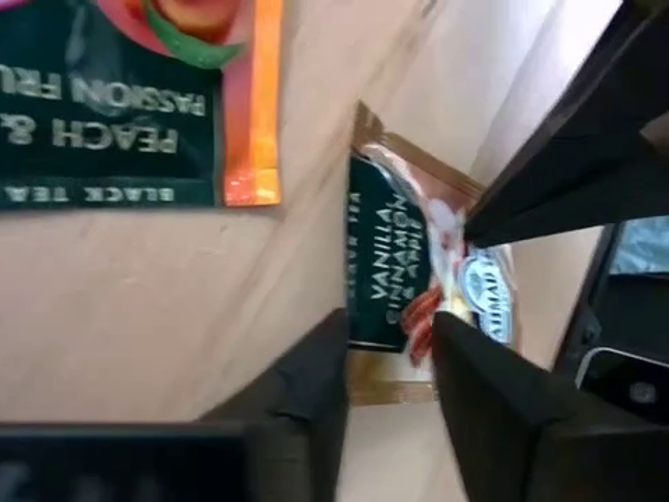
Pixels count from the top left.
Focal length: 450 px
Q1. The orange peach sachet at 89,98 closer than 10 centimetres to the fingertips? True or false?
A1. true

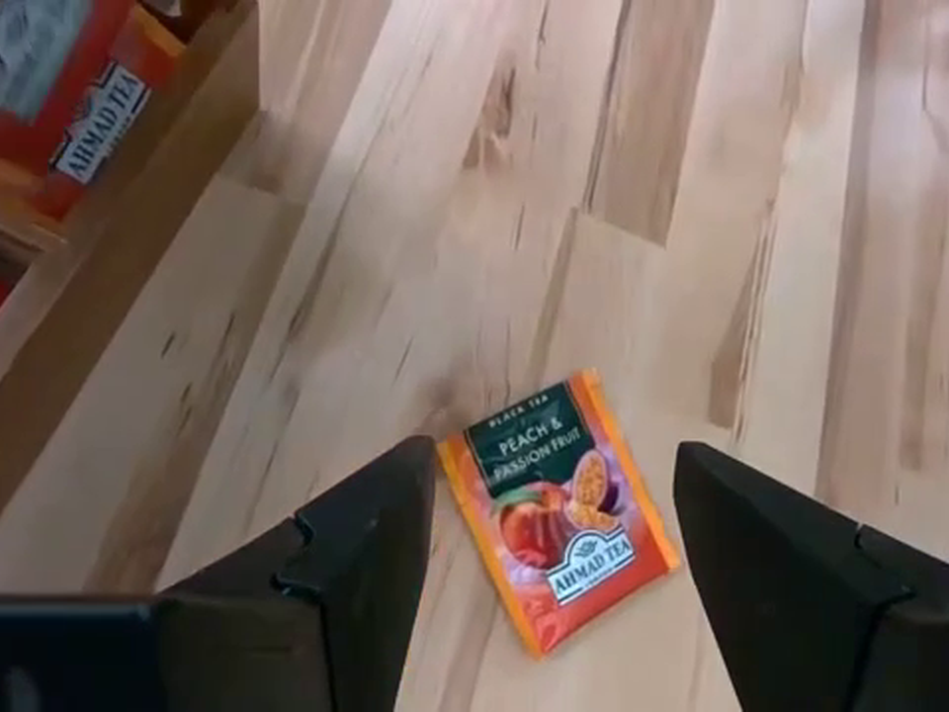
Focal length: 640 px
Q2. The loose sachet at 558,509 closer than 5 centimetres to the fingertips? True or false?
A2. false

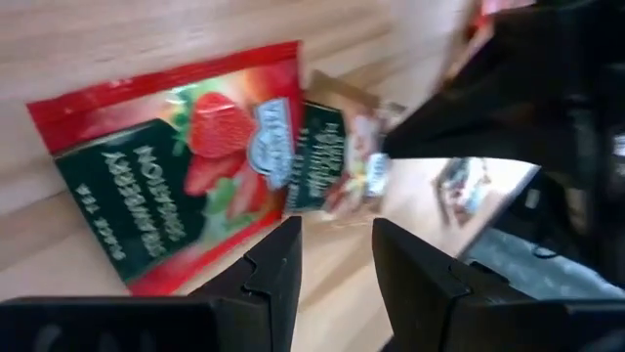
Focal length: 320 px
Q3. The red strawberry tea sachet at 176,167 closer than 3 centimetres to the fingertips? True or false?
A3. false

